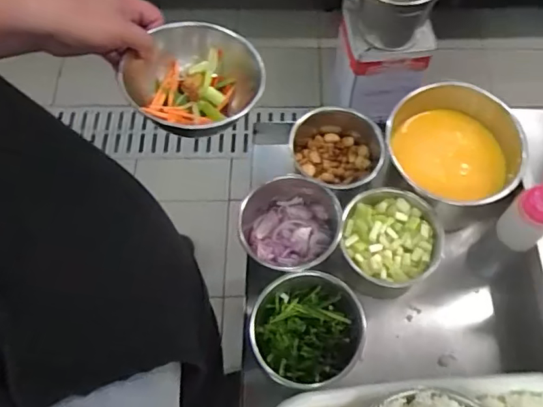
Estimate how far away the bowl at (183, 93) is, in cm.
61.2
